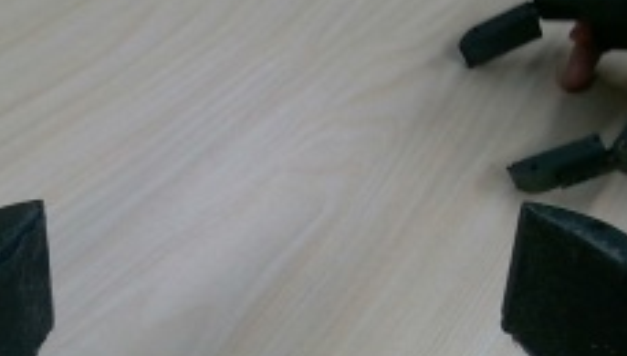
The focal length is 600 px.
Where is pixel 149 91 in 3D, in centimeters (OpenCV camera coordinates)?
(-8.2, -4.3, 28.7)

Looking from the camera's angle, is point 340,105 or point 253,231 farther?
point 340,105

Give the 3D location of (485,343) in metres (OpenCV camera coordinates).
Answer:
(0.070, 0.069, 0.256)

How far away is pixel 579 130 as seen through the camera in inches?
13.54

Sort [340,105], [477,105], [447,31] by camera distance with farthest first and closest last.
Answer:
[447,31]
[477,105]
[340,105]

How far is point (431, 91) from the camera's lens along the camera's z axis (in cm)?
33.5

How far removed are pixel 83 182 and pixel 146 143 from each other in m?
0.035

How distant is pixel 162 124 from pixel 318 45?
0.105 metres

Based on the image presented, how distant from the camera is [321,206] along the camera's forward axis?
0.275m

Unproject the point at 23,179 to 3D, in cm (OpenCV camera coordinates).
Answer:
(-12.6, 0.0, 24.3)

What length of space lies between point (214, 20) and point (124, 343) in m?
0.188

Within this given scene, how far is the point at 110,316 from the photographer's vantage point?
221 mm

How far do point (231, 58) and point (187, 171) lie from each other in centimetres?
7.7

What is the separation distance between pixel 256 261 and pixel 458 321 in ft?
0.291

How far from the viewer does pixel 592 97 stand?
1.188ft

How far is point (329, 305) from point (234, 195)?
0.064m

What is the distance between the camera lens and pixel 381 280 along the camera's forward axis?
261 millimetres

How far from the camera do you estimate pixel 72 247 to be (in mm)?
232

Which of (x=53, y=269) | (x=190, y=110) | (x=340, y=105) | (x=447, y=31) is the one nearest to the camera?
(x=53, y=269)

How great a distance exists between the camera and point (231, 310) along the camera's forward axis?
235mm

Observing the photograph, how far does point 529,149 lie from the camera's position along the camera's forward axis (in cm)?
32.7

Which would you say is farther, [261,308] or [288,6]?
[288,6]
